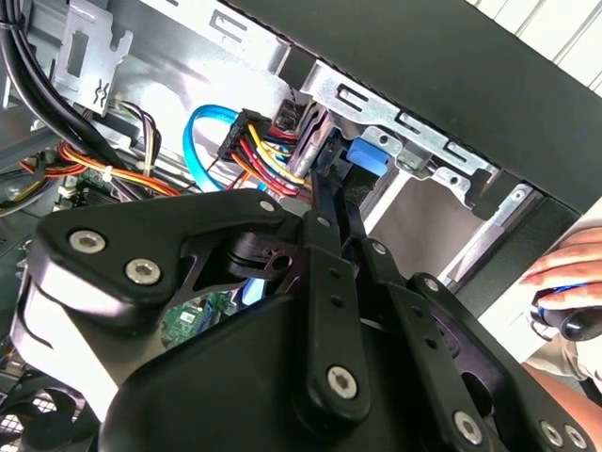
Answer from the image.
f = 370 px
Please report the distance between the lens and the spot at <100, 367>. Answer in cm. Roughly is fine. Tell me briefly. Looking through the camera, the spot at <100, 367> is about 6 cm away.
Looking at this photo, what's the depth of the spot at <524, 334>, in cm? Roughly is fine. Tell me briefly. The range from the camera to the spot at <524, 334> is 41 cm.
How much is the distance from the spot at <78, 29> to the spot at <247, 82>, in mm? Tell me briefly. The distance of the spot at <78, 29> from the spot at <247, 82> is about 114 mm.
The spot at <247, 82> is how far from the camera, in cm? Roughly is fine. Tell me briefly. Measured from the camera, the spot at <247, 82> is 29 cm away.
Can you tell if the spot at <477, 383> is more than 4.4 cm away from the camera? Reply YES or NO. YES
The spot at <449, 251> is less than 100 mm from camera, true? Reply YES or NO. NO
